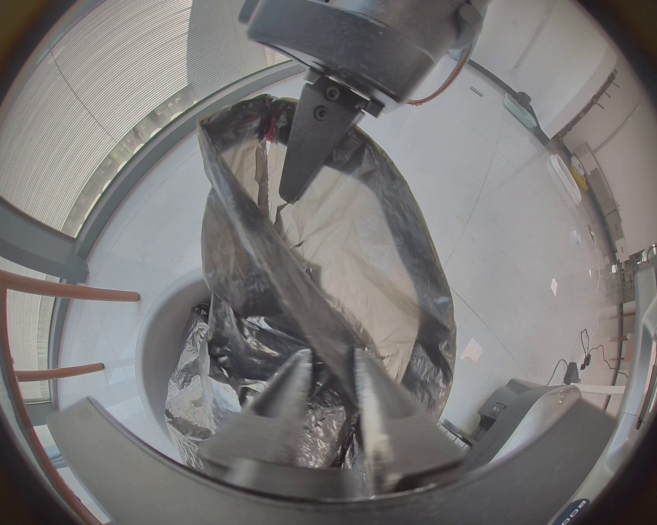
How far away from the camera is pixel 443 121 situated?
1.553 feet

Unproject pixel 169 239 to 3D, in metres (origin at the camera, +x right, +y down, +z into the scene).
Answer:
(-0.379, -0.057, 0.332)

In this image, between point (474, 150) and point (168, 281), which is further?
point (474, 150)

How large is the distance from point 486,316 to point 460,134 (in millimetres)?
628

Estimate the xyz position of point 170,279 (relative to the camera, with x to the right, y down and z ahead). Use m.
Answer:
(-0.352, 0.037, 0.315)

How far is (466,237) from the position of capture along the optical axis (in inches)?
14.99

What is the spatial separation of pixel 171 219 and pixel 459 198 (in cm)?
75.7

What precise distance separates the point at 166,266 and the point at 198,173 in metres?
0.252

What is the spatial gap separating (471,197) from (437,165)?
13.7 cm

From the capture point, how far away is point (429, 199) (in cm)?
39.6

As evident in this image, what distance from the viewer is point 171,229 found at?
0.337 m

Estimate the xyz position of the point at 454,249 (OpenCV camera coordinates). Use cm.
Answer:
(30.4, -3.2, 37.2)

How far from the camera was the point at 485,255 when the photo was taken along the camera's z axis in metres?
0.373

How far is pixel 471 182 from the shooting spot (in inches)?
16.54

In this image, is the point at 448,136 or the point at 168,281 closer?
the point at 168,281

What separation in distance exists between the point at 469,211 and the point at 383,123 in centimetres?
36.5

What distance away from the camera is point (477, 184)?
1.381 feet

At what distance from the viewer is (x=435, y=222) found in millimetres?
385

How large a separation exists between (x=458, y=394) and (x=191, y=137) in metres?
1.032

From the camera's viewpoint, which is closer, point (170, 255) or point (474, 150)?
point (170, 255)

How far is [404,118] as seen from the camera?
45.8 cm
